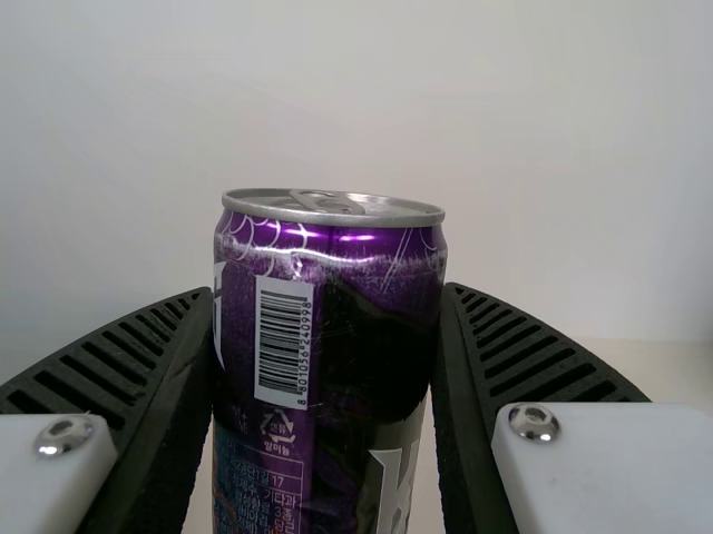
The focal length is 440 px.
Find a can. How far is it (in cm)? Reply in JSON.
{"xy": [334, 367], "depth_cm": 9.0}
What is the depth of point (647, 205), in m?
0.306
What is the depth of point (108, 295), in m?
0.350
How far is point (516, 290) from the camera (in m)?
0.354
